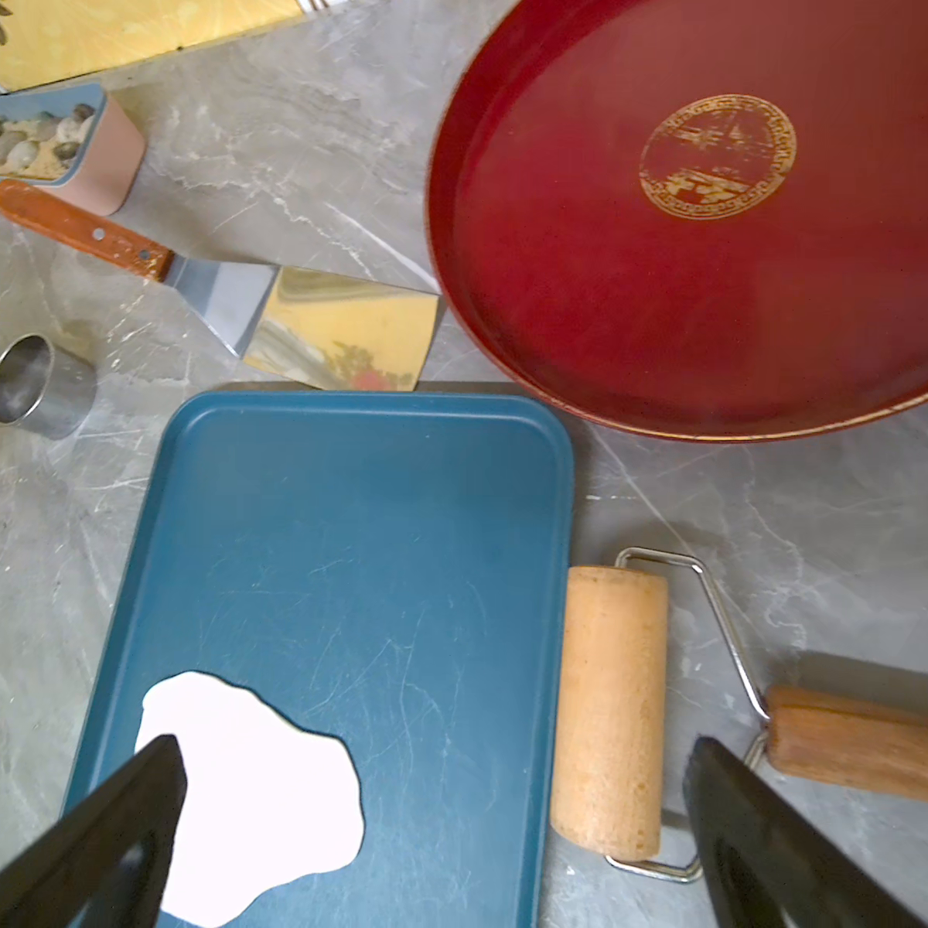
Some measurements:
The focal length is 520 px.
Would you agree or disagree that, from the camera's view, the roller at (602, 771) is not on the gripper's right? disagree
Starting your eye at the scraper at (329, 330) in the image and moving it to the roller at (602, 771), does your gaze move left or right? right
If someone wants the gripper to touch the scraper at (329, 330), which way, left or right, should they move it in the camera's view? left
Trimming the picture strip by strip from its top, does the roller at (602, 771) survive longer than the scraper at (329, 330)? yes
